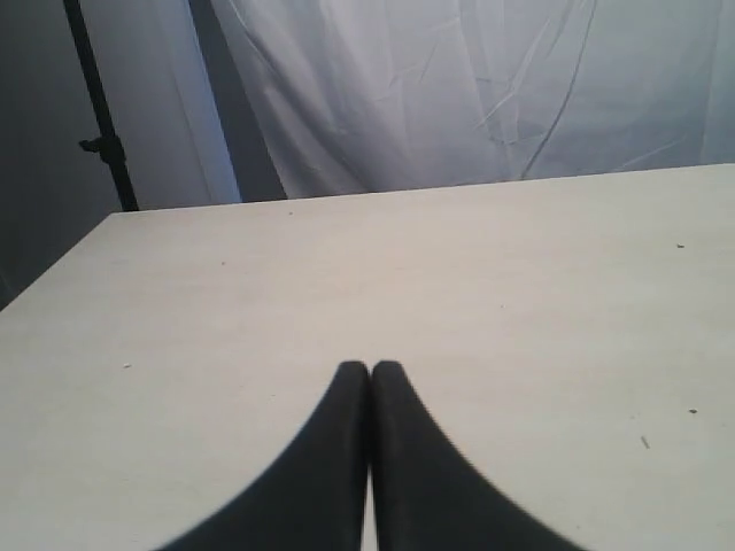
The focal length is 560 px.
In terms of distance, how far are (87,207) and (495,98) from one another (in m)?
0.744

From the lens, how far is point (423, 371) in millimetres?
402

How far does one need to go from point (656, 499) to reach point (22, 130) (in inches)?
42.11

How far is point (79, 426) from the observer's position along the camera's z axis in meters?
0.399

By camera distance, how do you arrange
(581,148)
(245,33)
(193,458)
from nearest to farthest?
(193,458)
(581,148)
(245,33)

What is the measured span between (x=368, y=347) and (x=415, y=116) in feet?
1.509

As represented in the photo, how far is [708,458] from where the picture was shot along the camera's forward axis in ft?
1.026

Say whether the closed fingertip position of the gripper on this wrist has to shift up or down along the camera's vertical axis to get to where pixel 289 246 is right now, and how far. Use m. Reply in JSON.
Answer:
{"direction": "up", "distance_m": 0.036}

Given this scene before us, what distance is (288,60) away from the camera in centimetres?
82.3

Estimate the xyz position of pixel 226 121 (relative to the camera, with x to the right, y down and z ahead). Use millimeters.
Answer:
(-240, -224, 981)

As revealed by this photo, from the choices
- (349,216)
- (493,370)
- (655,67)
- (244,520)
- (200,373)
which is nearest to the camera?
(244,520)

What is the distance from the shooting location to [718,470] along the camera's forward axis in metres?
0.306

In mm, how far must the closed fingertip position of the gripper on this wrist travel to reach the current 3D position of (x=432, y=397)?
271

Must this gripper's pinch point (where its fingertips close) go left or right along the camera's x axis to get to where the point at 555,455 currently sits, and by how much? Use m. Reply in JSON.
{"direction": "right", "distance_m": 0.107}

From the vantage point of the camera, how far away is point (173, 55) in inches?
36.40

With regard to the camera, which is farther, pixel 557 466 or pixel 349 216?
pixel 349 216

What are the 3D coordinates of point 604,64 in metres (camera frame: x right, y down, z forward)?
(0.302, -0.235, 0.721)

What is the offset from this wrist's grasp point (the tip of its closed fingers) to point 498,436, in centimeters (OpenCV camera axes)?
(7.8, 8.0, 22.3)

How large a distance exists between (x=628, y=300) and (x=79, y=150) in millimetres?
902

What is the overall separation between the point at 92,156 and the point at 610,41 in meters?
0.823

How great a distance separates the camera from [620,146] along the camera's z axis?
0.767 meters

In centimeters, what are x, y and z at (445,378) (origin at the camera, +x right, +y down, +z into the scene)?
(5.5, 8.9, 39.3)

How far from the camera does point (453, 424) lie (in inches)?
14.01

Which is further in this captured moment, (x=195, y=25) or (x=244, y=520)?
(x=195, y=25)

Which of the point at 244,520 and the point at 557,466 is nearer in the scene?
the point at 244,520

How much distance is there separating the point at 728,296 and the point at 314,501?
46.3 cm

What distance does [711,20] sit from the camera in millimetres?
680
